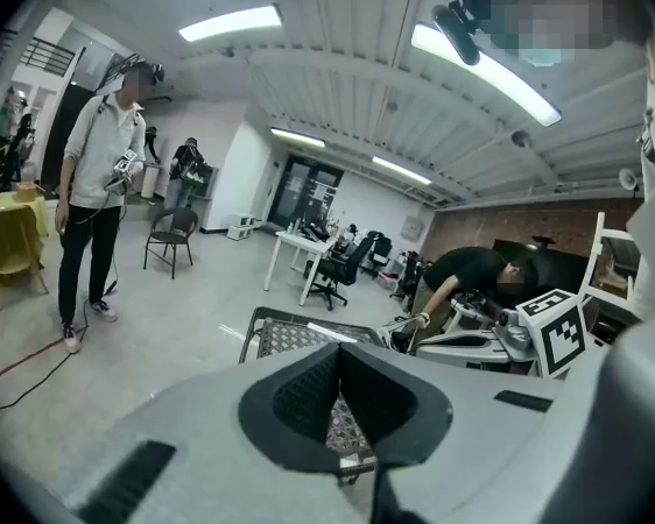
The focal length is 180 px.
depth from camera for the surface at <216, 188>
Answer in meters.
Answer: 3.00 m
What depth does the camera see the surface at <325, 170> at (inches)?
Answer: 191 in
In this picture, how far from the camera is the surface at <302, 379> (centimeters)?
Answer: 7 cm
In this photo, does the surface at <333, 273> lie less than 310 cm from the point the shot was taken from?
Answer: Yes
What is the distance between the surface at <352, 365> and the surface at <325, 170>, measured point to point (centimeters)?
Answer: 550 cm
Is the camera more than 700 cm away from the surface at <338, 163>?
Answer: No
